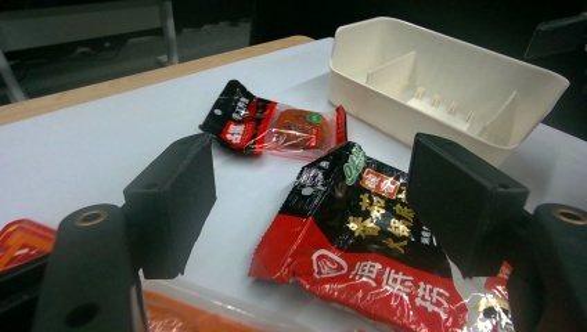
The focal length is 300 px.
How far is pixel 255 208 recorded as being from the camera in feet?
0.843

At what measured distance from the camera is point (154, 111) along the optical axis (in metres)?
0.343

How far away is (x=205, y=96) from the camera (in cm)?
38.1

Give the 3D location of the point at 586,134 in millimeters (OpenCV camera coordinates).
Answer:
(435, -47, 444)

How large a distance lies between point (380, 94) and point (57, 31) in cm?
162.0

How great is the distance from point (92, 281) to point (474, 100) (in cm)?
44.9

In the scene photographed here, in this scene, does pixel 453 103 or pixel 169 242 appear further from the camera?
pixel 453 103

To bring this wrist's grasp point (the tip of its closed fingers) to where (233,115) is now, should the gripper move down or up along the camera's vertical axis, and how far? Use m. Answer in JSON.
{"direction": "up", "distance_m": 0.052}

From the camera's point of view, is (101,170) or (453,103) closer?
(101,170)

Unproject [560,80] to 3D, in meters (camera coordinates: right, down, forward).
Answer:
(0.291, -0.093, 0.326)

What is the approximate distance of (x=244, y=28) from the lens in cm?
247.1

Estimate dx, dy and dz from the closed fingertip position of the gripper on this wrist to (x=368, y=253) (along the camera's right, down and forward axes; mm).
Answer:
(47, 65, 99)

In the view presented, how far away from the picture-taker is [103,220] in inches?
2.63

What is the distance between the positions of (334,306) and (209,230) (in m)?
0.108

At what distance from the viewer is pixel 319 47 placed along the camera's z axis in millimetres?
562

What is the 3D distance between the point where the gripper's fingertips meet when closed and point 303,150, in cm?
19.8

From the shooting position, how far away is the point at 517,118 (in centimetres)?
35.5

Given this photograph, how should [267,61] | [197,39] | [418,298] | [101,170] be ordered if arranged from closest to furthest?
[418,298]
[101,170]
[267,61]
[197,39]

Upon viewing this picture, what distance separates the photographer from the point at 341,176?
0.821 feet

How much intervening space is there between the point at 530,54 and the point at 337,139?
0.176 metres

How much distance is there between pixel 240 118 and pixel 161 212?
275 millimetres

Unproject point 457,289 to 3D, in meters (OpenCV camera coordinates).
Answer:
(0.101, 0.076, 0.183)

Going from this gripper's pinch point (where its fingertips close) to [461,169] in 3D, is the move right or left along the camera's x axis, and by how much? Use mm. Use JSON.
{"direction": "right", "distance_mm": 41}

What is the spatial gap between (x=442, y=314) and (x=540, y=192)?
24.4 centimetres

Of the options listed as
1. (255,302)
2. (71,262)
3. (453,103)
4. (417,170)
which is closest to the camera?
(71,262)

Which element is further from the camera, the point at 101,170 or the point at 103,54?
the point at 103,54

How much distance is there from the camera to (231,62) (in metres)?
0.462
